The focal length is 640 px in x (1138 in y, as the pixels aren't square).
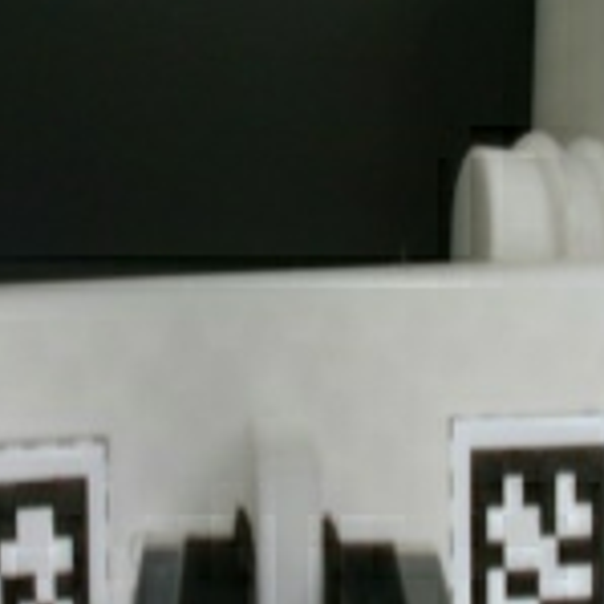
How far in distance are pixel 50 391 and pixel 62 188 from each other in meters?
0.047

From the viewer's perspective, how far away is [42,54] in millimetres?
141

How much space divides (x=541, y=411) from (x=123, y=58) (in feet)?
0.316

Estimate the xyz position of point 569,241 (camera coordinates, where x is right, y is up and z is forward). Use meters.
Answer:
(0.047, 0.006, 0.116)

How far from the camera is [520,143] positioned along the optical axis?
0.406ft

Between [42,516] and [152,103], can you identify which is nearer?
[42,516]

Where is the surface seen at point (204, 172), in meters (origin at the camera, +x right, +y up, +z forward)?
(-0.023, 0.017, 0.147)

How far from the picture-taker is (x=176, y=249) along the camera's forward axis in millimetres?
147

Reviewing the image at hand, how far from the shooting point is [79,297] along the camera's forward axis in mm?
104

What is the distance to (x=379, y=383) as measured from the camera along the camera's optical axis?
0.110 metres

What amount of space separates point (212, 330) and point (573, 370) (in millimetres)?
61

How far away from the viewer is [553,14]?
0.488 feet

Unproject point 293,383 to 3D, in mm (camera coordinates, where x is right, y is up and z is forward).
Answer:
(-1, -8, 108)

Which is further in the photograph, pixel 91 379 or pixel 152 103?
pixel 152 103

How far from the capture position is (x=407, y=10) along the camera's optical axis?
0.498 ft

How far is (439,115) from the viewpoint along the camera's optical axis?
154 millimetres

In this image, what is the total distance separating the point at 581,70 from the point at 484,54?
2.4 cm

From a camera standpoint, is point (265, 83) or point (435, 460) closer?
point (435, 460)

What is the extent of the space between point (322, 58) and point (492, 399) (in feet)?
0.204

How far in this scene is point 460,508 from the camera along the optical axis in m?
0.113
